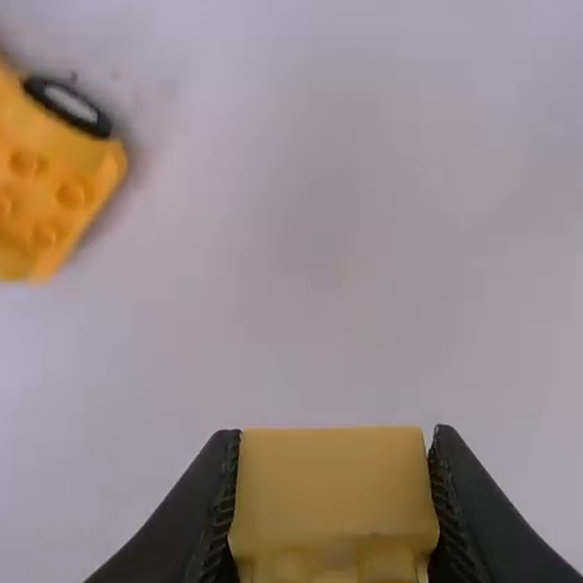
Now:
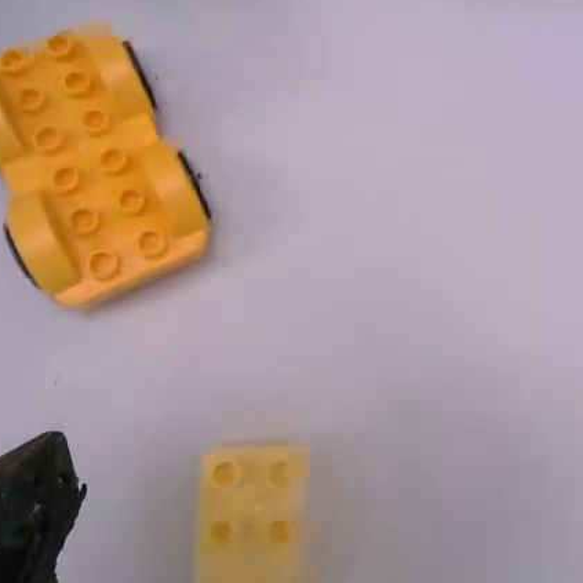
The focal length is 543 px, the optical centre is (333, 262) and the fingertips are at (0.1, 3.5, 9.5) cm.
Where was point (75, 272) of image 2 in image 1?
[26, 256]
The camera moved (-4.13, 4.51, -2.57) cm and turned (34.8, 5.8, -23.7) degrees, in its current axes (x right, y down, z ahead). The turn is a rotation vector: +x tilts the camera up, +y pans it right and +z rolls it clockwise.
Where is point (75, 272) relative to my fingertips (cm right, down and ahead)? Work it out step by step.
Same point in image 1: (26, 256)
Lens distortion: small
Corrected for the turn = (26, 256) rotated by (-34.8, -5.8, 23.7) degrees = (-135, 453)
Disparity in x = -135 − 75 = -210 px
Pixels from centre = -135 − 333 = -468 px
Depth = (focal length × move right − pixels from centre × move ahead) / disparity = (543 × (-4.13) − (-468) × (-2.57)) / (-210) = (-2242.59 − 1202.76) / (-210) = -3445.35 / (-210) = 16.4 cm
Right of the camera = (x − centre x) × depth / focal length = (75 − 333) × 16.4 / 543 = -7.8 cm
Down from the camera = (y − centre y) × depth / focal length = (272 − 262) × 16.4 / 543 = 0.3 cm
From the fingertips = (right, down, depth) − fingertips = (-7.8, 0.3, 16.4) − (0.1, 3.5, 9.5) = (-7.9, -3.2, 6.9) cm
Between the fingers? no
